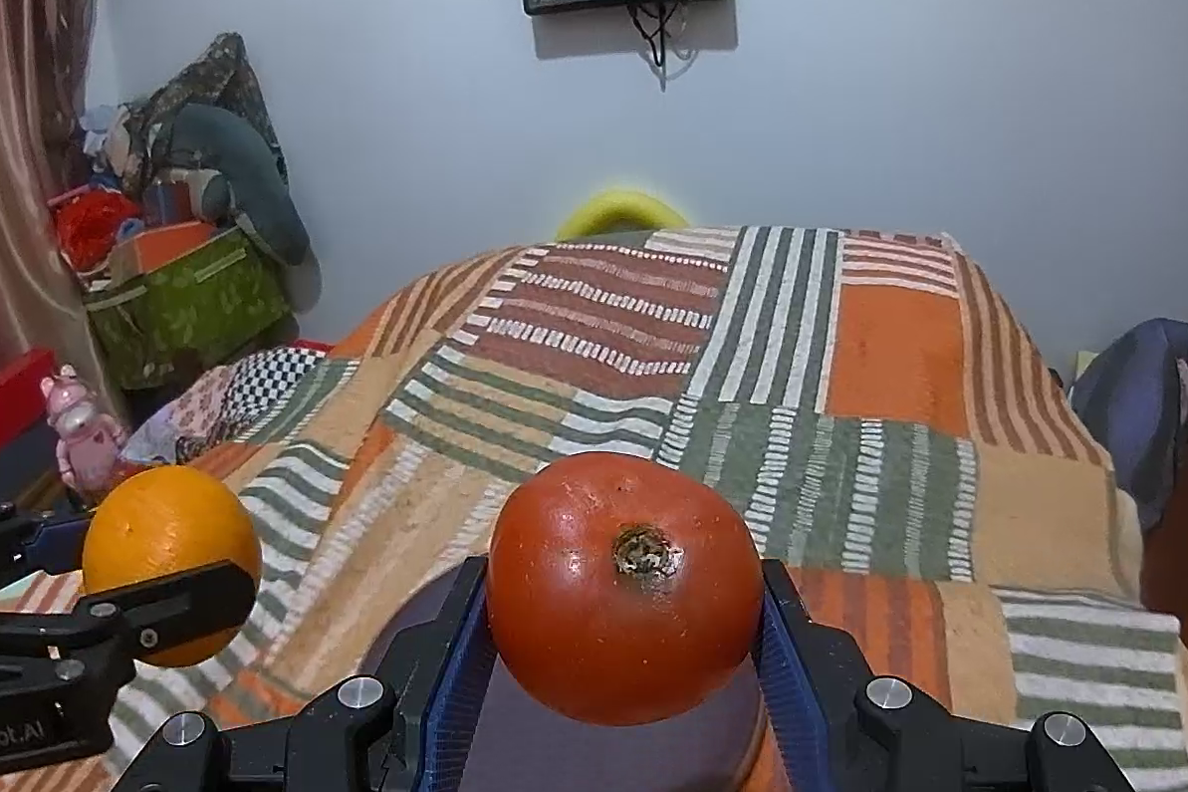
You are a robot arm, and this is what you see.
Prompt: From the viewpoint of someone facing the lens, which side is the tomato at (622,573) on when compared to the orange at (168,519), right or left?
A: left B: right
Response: A: left

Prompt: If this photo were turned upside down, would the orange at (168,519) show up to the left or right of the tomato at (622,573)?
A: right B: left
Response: A: right

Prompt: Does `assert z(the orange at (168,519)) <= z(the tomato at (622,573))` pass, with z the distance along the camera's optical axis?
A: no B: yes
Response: A: no

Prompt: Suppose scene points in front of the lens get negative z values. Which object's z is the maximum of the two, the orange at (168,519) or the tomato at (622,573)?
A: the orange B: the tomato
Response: B: the tomato

